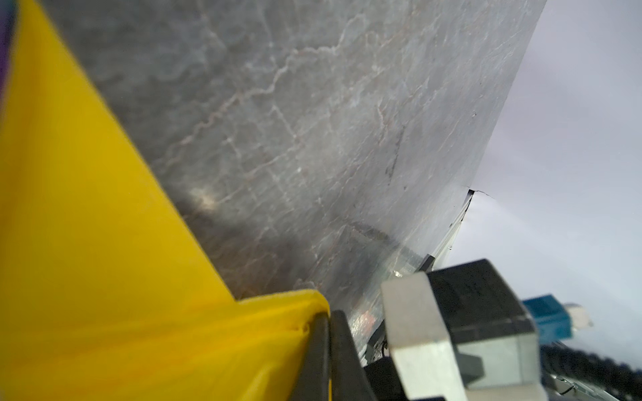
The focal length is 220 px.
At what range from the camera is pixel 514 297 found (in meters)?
0.07

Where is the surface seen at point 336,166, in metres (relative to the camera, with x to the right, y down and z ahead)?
(0.005, -0.013, 0.097)

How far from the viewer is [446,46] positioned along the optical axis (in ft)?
0.43

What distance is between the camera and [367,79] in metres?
0.09

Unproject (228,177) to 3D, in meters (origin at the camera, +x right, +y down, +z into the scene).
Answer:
(-0.027, -0.005, 0.063)

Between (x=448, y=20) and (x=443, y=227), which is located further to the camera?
(x=443, y=227)

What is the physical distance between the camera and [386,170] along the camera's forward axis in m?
0.13

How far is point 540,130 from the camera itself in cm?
39.1

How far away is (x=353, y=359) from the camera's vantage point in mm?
67

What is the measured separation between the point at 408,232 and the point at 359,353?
0.532 ft

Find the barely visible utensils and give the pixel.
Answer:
[4, 42]

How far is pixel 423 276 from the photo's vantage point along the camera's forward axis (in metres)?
0.10

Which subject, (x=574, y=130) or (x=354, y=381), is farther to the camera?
(x=574, y=130)

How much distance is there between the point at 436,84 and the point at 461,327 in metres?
0.13

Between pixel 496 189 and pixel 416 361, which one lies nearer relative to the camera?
pixel 416 361

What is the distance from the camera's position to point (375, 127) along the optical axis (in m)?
0.11

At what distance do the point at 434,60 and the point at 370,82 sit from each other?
0.06 metres

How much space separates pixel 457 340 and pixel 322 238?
64 millimetres
